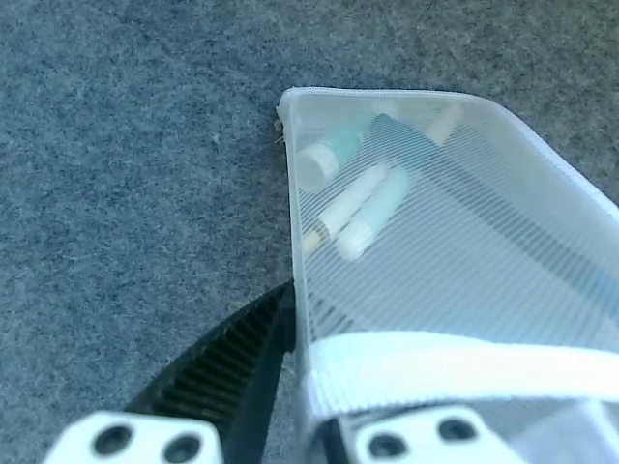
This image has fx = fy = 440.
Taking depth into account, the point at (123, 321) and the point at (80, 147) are 10 cm apart.
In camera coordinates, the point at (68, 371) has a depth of 24 cm.
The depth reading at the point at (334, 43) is 26 cm.
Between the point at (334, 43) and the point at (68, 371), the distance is 24 cm.
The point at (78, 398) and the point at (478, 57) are 30 cm apart.
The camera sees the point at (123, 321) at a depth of 25 cm.
